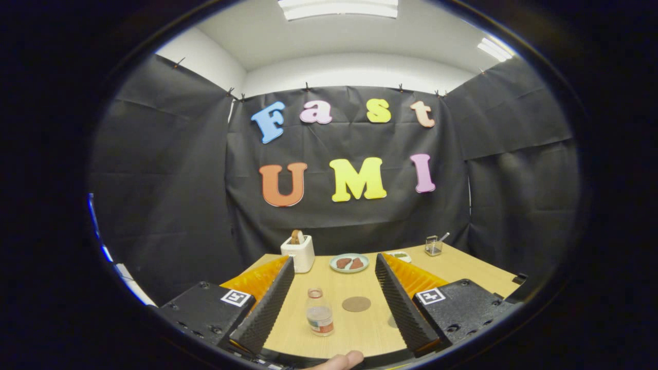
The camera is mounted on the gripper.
**I'm checking: the plate at column 349, row 262 further than 32 centimetres from the camera?**
yes

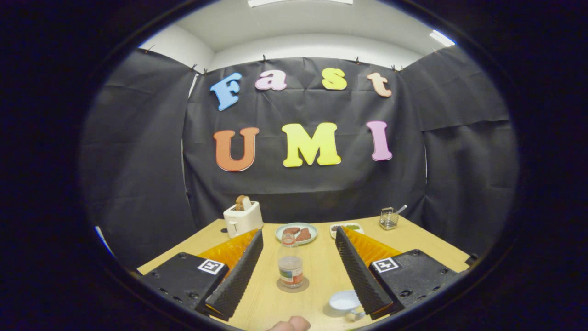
**I'm checking: the round brown coaster at column 305, row 284 further than 50 centimetres from the camera?**
no

